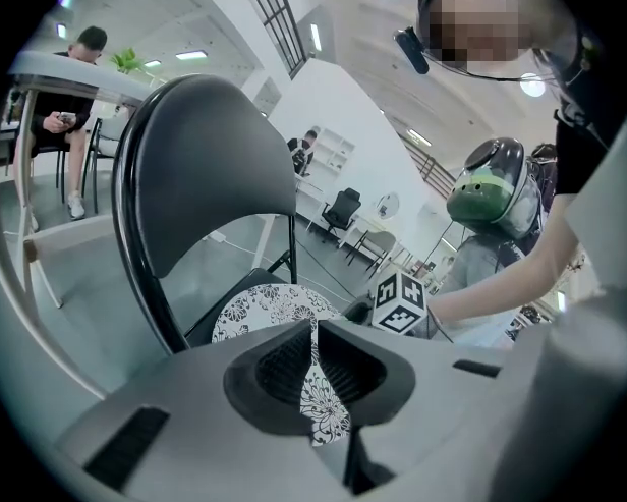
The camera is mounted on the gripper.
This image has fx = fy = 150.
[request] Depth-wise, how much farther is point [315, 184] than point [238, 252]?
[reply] 1622 millimetres
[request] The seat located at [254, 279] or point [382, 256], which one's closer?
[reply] The seat located at [254, 279]
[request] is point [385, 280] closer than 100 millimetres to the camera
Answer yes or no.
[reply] No
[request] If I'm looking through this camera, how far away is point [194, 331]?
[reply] 230 millimetres
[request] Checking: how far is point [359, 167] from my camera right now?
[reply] 2628 millimetres
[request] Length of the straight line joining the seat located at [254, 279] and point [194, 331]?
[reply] 236 millimetres
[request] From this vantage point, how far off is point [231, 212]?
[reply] 184 millimetres
